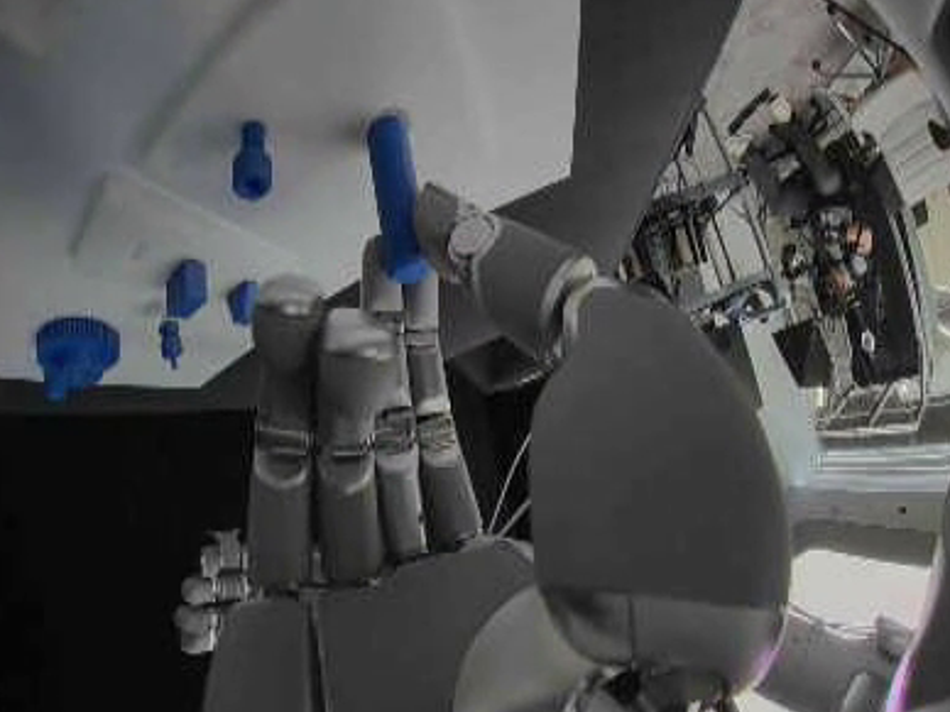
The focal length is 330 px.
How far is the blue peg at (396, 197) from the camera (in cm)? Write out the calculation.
Actual size: about 5.6 cm
Endpoints: (384, 113), (410, 285)
Size in pixels = sqrt((410 - 384)^2 + (285 - 113)^2) = 174 px
Distance = focal length * actual size / size in pixels = 330 * 5.6 / 174 = 10.6 cm
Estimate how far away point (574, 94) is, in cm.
13.8
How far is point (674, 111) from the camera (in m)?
0.170
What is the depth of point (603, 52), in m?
0.122
